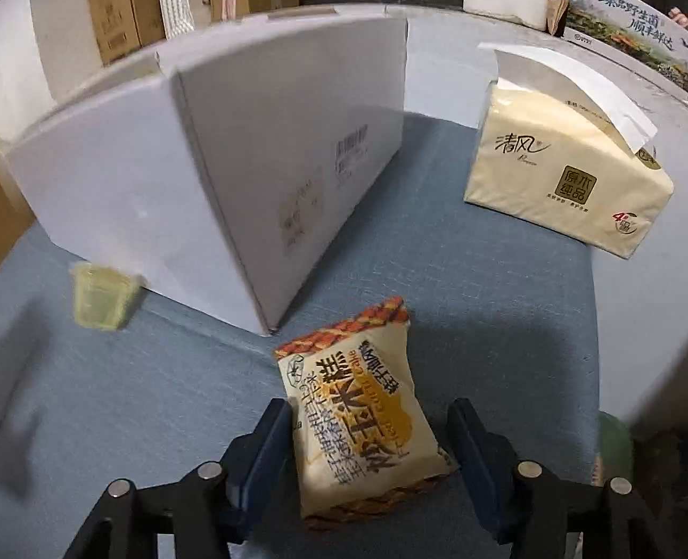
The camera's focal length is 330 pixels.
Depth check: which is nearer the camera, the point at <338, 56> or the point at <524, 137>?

the point at <338, 56>

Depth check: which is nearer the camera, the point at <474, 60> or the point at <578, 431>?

the point at <578, 431>

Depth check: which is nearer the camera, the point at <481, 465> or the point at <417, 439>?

the point at <481, 465>

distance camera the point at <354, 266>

~17.7 centimetres

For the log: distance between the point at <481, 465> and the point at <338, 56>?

~16.6 centimetres

